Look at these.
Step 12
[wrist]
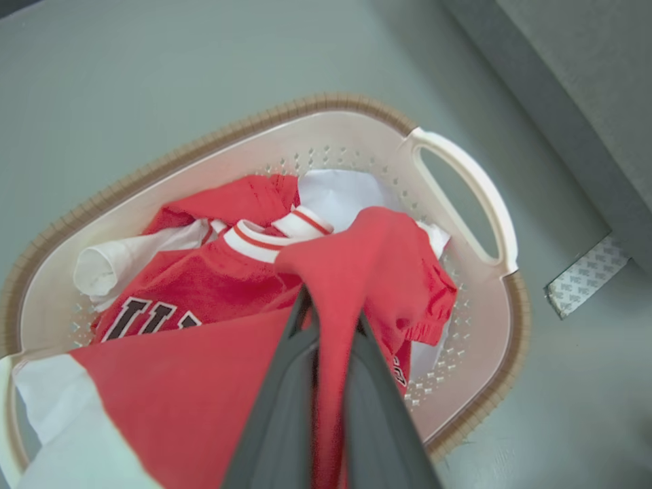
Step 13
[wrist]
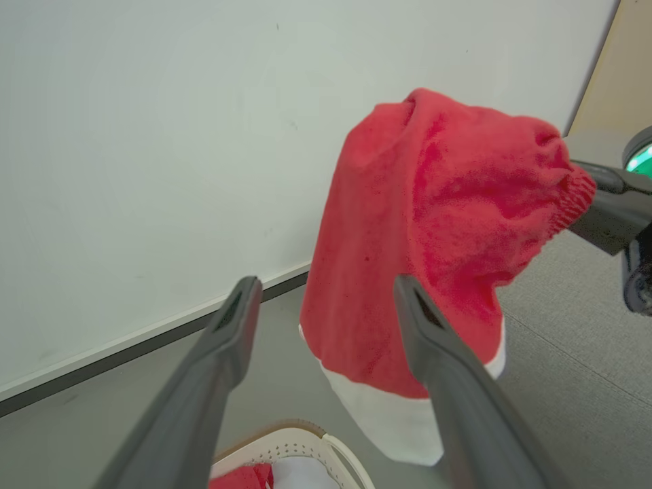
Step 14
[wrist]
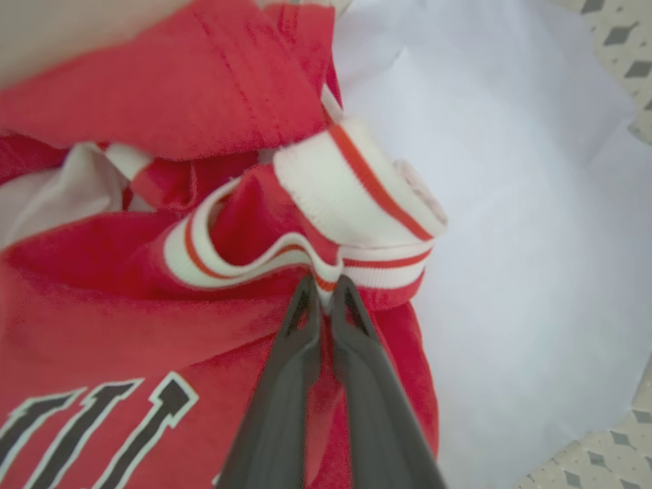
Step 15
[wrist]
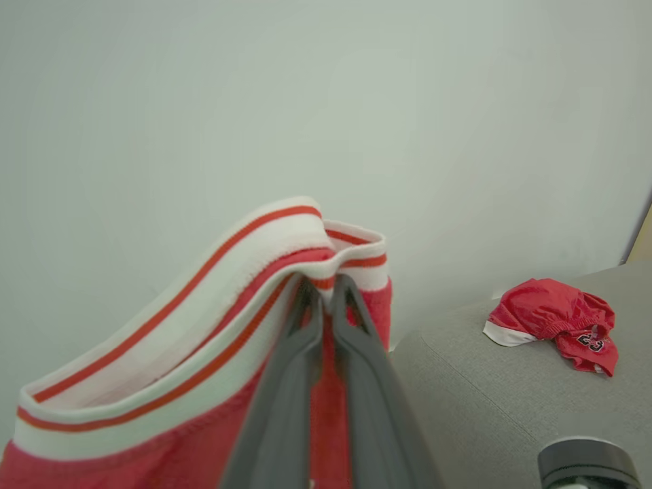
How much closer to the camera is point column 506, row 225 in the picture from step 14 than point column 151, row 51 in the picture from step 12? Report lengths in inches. 9.9 inches
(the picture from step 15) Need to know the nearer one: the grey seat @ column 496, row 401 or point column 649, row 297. The grey seat @ column 496, row 401
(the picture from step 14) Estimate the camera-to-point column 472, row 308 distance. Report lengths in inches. 6.1 inches
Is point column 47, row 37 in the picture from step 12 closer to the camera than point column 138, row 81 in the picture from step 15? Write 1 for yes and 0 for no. 1
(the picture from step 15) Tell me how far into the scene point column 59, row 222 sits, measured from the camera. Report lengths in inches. 19.6 inches
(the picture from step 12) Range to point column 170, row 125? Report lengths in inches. 15.2 inches
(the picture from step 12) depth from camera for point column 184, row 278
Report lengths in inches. 8.2 inches
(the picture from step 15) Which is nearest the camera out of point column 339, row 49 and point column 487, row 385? Point column 487, row 385
